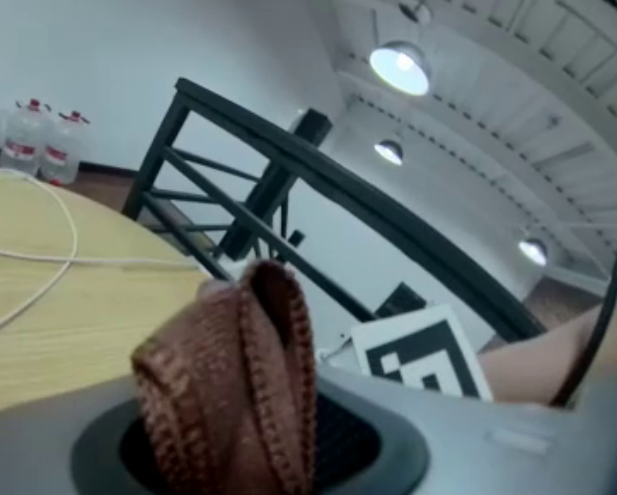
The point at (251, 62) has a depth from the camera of 2.09 m.
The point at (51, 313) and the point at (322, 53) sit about 3.76 m from each other.
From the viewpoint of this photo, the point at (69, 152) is 1.09 m away.
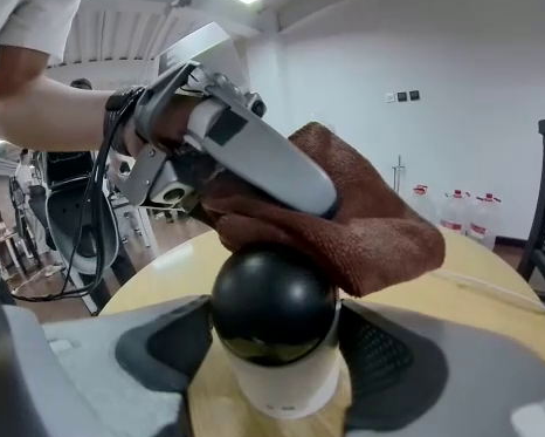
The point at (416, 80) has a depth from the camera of 1.01 m.
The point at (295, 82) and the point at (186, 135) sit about 2.24 m from each other.
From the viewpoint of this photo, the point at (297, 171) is 0.09 m away.
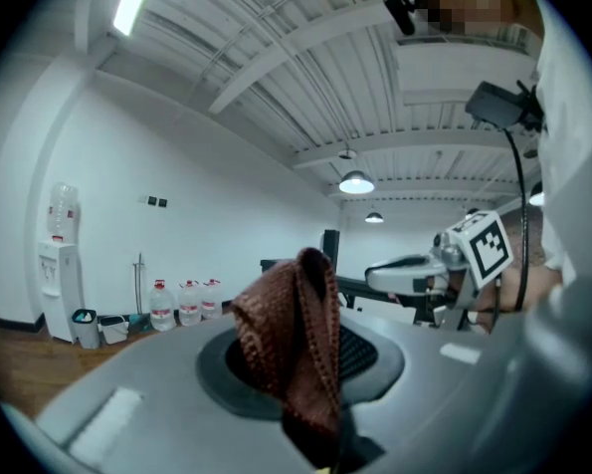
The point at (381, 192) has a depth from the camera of 3.36 m.
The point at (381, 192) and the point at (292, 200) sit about 2.29 m from each other.
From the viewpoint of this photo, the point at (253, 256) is 2.21 m away.
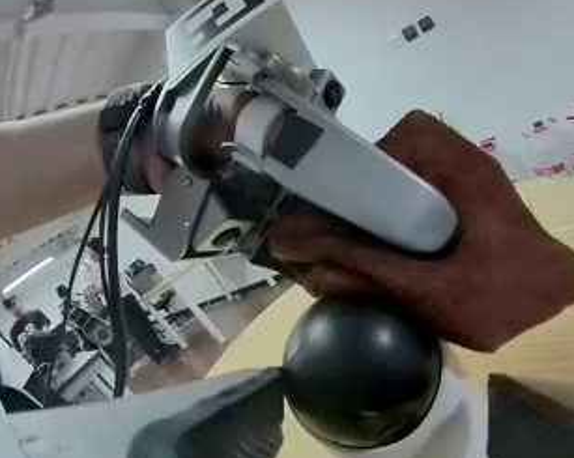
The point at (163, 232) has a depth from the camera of 0.15 m.
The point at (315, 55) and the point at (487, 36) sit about 1.10 m from each other.
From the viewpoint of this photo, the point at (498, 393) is 0.06 m away.
